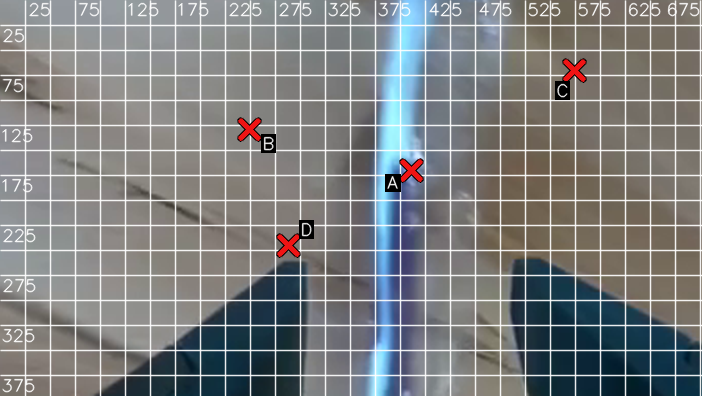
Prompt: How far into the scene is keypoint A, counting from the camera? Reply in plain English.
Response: The camera is 142 mm from keypoint A.

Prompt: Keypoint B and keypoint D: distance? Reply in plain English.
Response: Around 26 mm, point to point.

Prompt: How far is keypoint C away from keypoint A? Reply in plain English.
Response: Approximately 41 mm.

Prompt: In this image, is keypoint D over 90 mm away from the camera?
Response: Yes.

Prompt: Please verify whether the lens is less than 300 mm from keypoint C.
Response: Yes.

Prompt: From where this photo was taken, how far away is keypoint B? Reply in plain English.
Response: Around 137 mm.

